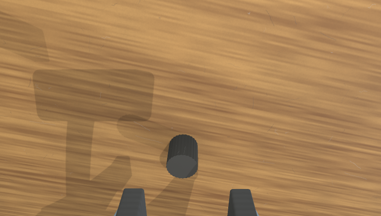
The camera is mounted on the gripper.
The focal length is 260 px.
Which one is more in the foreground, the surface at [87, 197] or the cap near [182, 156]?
The cap near [182, 156] sits closer.

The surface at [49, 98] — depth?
Estimated at 17.4 centimeters.

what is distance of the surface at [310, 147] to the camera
That's 19.1 centimeters.

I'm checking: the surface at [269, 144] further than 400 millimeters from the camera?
no

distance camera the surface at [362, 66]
15.8 centimeters, roughly.

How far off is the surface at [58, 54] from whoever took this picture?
Looks like 15.8 centimeters.

